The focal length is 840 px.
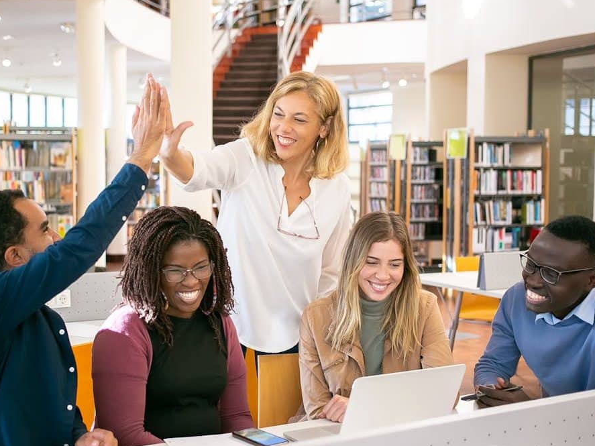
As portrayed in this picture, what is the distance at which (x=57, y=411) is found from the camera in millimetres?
1979

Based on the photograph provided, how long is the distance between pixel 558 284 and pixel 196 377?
3.33 feet

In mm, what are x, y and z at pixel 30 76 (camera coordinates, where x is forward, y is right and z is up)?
(18599, -5989, 3282)

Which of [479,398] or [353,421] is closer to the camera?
[353,421]

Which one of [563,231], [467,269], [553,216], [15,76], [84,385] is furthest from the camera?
[15,76]

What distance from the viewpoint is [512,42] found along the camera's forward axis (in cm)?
1078

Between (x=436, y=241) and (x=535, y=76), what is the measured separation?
9.80ft

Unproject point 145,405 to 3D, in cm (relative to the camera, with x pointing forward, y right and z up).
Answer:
(221, -40, -49)

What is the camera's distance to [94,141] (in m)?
10.5

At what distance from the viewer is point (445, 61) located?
41.5ft

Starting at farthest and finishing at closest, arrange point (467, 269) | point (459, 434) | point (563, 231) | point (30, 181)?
point (30, 181), point (467, 269), point (563, 231), point (459, 434)

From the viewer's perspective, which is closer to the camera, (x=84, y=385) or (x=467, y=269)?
(x=84, y=385)

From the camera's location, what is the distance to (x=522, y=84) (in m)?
11.5

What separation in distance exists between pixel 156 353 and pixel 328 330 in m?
0.56

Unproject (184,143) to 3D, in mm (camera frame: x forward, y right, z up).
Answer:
(6854, -932, 650)

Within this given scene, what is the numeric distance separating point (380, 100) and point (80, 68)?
1094 cm

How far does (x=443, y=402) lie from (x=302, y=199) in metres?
1.06

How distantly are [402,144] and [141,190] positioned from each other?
31.6ft

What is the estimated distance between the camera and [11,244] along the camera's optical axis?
1983 mm

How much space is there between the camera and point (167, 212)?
236 centimetres

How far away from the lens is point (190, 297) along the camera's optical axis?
2.27 metres

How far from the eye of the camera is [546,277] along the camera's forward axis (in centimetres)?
231

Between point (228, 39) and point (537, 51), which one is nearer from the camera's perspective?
point (537, 51)
